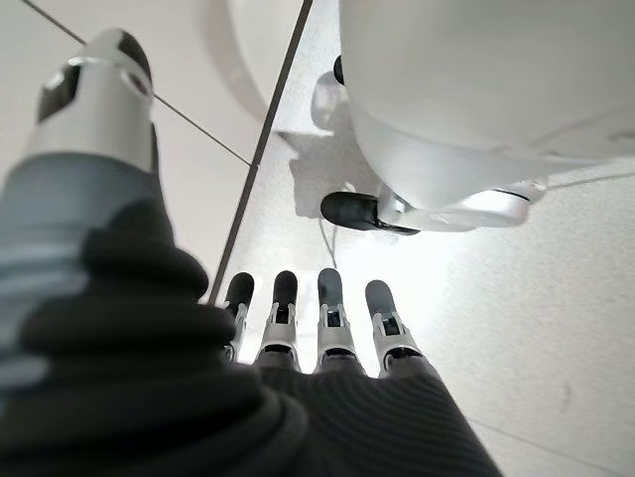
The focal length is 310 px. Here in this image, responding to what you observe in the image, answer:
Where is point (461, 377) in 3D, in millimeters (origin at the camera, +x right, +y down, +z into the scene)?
(278, 264, 539)

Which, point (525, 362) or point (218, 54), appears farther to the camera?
point (525, 362)

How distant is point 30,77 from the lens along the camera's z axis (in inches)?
7.41

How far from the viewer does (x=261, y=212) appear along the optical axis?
0.583 meters

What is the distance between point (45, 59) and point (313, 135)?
43.8 centimetres

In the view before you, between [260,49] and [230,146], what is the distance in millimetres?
143

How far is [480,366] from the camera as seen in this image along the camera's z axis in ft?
1.766

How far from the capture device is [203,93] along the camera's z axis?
1.163 feet

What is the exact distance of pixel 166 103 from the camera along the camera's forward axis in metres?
0.302

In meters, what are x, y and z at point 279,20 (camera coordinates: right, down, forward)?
(-0.027, -0.303, 0.478)

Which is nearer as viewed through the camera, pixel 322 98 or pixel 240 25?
pixel 240 25

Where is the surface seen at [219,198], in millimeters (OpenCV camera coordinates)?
(-117, -35, 468)

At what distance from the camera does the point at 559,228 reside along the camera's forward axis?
21.48 inches

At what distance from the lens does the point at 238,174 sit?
1.652 feet

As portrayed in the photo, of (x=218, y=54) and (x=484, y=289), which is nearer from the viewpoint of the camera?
(x=218, y=54)

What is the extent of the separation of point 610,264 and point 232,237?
64.0 cm

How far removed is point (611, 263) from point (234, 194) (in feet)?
2.086

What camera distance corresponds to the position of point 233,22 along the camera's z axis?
1.204 feet

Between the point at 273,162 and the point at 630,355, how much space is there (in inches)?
26.55

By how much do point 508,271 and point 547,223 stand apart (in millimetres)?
106

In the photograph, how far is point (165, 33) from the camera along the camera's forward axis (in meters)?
0.275
